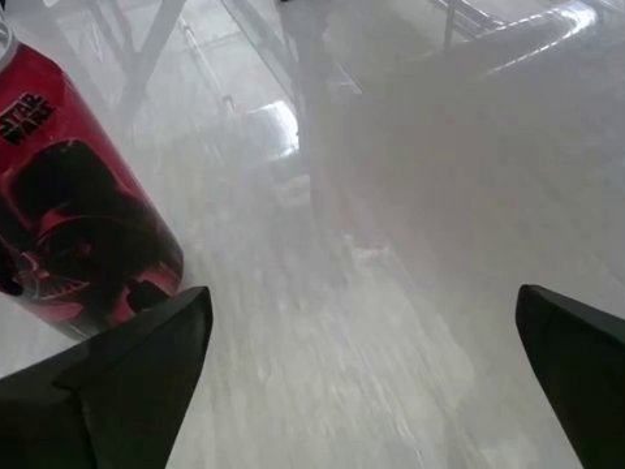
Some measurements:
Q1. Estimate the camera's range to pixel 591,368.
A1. Approximately 8.0 cm.

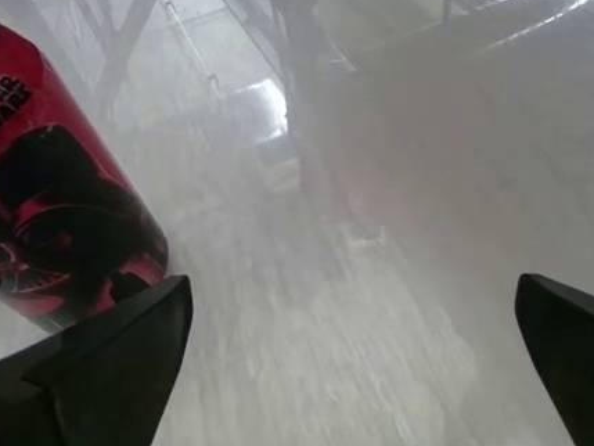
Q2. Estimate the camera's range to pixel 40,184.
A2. Approximately 13.5 cm.

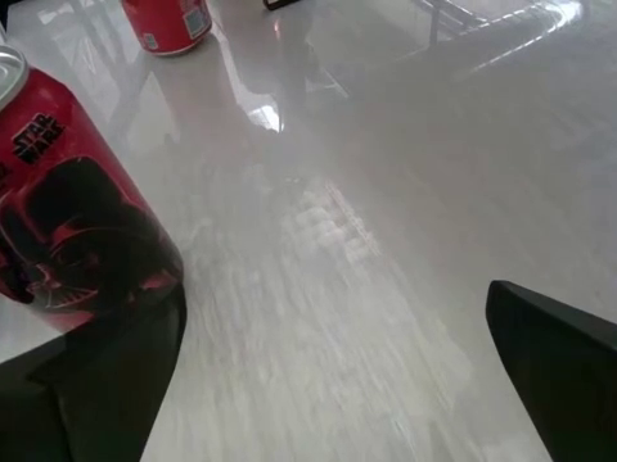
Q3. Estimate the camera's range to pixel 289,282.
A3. Approximately 20.6 cm.

